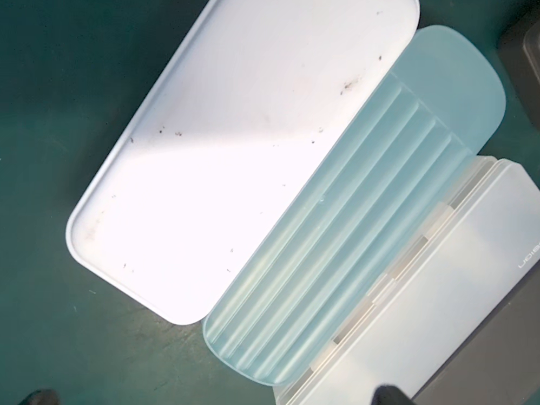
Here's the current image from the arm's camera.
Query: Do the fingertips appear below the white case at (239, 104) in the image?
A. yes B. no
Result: A. yes
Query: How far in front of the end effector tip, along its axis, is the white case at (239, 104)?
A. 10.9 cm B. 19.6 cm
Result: A. 10.9 cm
